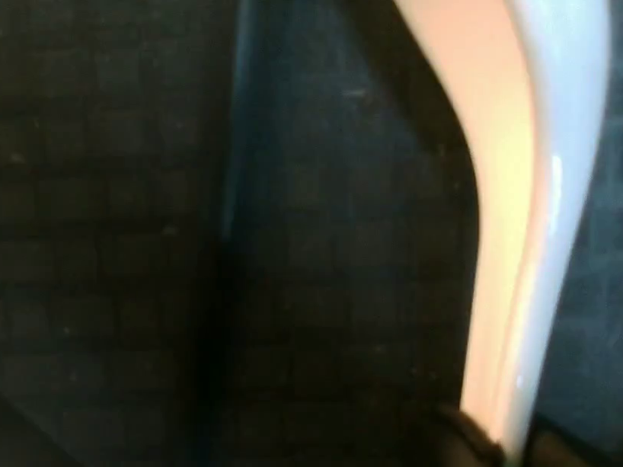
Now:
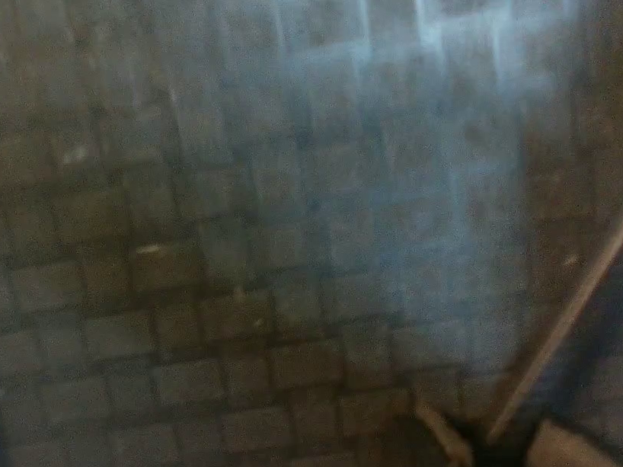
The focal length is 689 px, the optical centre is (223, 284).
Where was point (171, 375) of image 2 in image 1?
[349, 234]
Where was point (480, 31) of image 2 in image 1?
out of view
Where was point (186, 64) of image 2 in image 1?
out of view
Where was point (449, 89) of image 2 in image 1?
out of view
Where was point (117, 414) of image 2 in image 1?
[286, 268]
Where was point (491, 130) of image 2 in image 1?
out of view
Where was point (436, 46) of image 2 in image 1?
out of view
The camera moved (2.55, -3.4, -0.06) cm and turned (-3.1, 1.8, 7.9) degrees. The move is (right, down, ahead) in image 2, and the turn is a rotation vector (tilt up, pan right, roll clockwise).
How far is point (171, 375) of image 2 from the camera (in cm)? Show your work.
In image 1: (349, 234)
Lens distortion: small
Without the rotation = (349, 234) rotated by (3.1, -1.8, -7.9) degrees = (317, 181)
Disparity in y = 181 - 375 = -194 px
Pixels from centre = 181 - 284 = -103 px
Depth = (focal length × move down - pixels from centre × move ahead) / disparity = (689 × (-3.4) - (-103) × (-0.06)) / (-194) = (-2342.6 - 6.18) / (-194) = -2348.78 / (-194) = 12.1 cm
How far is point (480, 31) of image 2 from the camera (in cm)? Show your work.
In image 1: out of view, so can't triangulate
Estimated depth ≈ 10.4 cm
